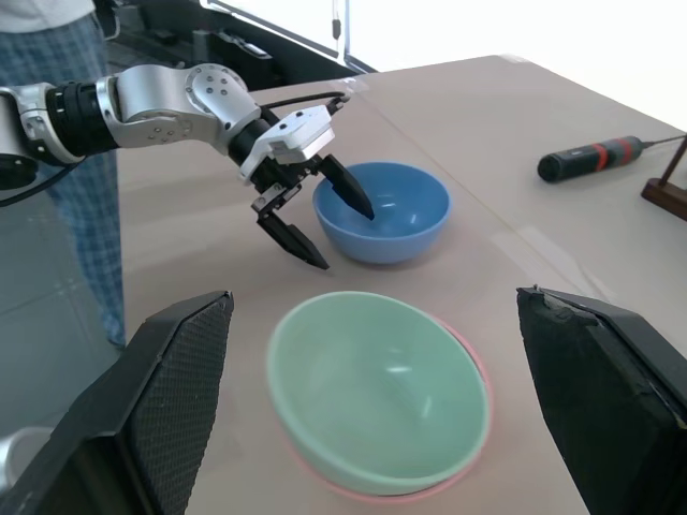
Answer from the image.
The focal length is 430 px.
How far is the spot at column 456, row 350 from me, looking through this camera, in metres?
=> 0.272 metres
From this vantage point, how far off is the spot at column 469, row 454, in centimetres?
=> 21.2 centimetres
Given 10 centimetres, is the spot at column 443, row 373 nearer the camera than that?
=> no
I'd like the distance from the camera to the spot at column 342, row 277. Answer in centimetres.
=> 39.9 centimetres
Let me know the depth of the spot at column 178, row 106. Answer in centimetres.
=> 34.6 centimetres
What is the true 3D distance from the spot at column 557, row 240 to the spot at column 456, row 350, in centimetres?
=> 24.4 centimetres
